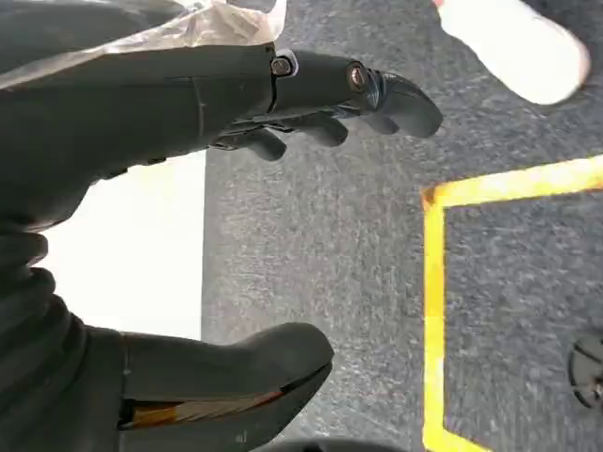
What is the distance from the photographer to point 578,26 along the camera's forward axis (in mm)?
518

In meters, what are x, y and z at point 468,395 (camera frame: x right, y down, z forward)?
(0.272, 0.275, 0.633)

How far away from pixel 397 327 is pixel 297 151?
1.861 ft

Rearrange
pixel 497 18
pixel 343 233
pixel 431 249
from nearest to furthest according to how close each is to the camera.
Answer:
pixel 497 18, pixel 431 249, pixel 343 233

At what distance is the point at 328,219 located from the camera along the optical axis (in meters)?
0.986

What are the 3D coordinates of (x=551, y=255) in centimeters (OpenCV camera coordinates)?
(34.7, 4.1, 53.4)

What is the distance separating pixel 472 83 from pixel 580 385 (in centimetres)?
48.0

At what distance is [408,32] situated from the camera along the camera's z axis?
78.7 centimetres

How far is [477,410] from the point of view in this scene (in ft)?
2.029

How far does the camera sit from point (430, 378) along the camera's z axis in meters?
0.701

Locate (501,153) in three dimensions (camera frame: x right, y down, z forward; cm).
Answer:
(31.2, -11.2, 60.7)

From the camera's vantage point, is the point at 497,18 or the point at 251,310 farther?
the point at 251,310

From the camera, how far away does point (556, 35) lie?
1.663 feet

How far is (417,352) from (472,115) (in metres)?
0.430

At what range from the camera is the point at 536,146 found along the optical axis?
22.04 inches

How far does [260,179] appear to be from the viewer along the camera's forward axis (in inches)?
51.02

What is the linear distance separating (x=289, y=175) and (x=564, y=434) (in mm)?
855

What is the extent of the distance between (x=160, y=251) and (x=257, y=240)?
0.553m

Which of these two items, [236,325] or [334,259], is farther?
[236,325]

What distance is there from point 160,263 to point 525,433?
1.416 meters

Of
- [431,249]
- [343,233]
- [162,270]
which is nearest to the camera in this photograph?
[431,249]

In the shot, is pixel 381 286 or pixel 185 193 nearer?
pixel 381 286

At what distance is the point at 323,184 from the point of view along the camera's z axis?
1.009 meters
